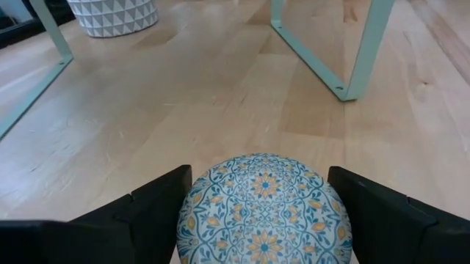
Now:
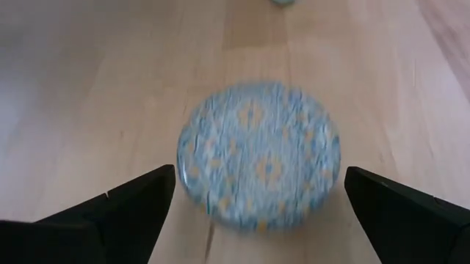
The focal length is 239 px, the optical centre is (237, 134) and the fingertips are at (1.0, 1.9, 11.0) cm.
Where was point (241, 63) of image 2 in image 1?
[294, 146]
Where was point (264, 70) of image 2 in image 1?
[317, 158]
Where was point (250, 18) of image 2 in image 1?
[309, 107]
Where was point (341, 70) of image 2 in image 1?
[406, 179]
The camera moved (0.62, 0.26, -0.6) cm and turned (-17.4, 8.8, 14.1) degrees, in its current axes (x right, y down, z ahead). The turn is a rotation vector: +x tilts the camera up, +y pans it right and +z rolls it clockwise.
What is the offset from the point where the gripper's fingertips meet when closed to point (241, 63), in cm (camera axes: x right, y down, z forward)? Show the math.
In image 1: (294, 146)
Lens distortion: small
Corrected for the turn = (294, 146) rotated by (17.4, -8.8, -14.1) degrees = (250, 63)
Shift in x = 250 − 241 = 9 px, too small to triangulate
Depth ≈ 16.4 cm
Right of the camera = (x − centre x) × depth / focal length = (241 − 237) × 16.4 / 239 = 0.3 cm
Down from the camera = (y − centre y) × depth / focal length = (63 − 134) × 16.4 / 239 = -4.9 cm
From the fingertips = (right, down, depth) − fingertips = (0.3, -4.9, 16.4) − (1.0, 1.9, 11.0) = (-0.7, -6.8, 5.4) cm
If I closed now, would that point be between the fingertips? no
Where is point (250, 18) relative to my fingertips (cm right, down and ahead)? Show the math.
In image 1: (309, 107)
Lens distortion: small
Corrected for the turn = (309, 107) rotated by (17.4, -8.8, -14.1) degrees = (257, 17)
Shift in x = 257 − 250 = 7 px, too small to triangulate
Depth ≈ 18.6 cm
Right of the camera = (x − centre x) × depth / focal length = (250 − 237) × 18.6 / 239 = 1.0 cm
Down from the camera = (y − centre y) × depth / focal length = (18 − 134) × 18.6 / 239 = -9.0 cm
From the fingertips = (right, down, depth) − fingertips = (1.0, -9.0, 18.6) − (1.0, 1.9, 11.0) = (0.0, -10.9, 7.6) cm
If I closed now, would that point be between the fingertips? no
